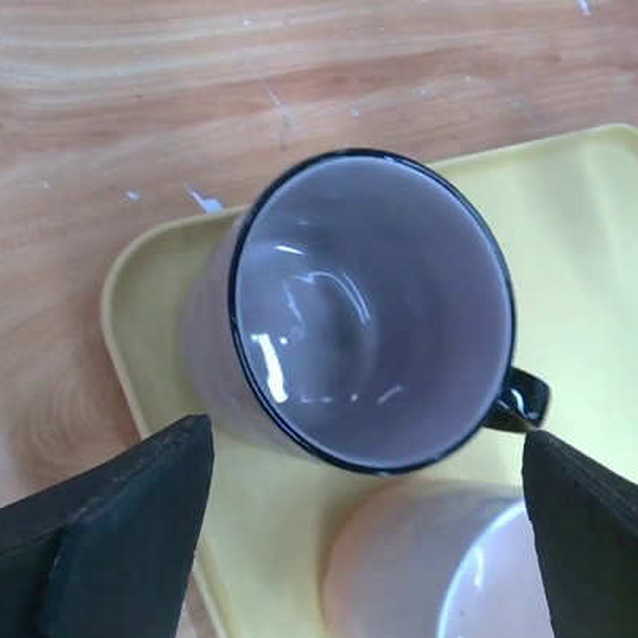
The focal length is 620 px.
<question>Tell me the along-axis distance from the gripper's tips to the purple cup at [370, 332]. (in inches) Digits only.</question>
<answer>3.4</answer>
